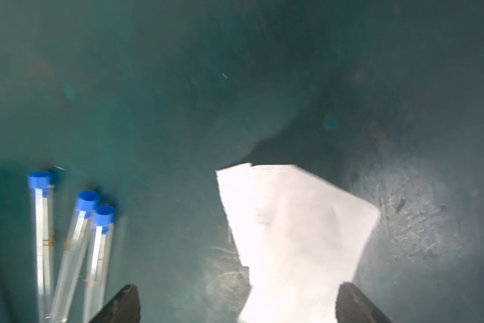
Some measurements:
Suppose you trimmed away the left half of the picture. Would most of the test tube near <100, 245> remain?
no
Which direction in the camera image, left or right, would you advise sending the gripper so it ends up farther from the blue cap near <104, 211>?
right
